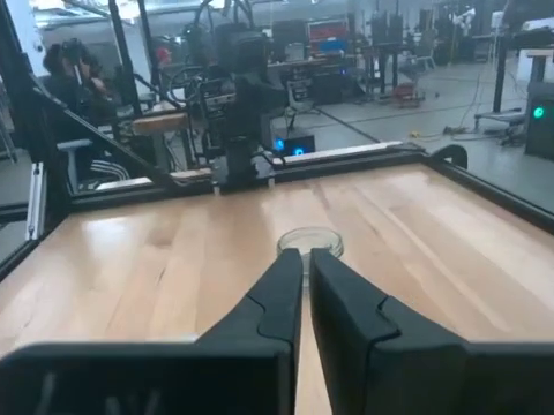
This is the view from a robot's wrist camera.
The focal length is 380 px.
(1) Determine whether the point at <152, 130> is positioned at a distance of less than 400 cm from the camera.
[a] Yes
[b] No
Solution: [a]
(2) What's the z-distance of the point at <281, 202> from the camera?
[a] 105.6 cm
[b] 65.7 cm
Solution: [b]
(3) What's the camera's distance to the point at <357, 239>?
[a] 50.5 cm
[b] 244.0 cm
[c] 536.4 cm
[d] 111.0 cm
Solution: [a]
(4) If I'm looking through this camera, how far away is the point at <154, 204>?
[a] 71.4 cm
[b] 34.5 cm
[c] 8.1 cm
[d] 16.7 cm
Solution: [a]
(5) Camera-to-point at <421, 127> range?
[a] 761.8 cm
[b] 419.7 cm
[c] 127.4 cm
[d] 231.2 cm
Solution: [b]
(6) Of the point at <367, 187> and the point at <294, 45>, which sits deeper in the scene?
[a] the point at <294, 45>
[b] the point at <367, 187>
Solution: [a]
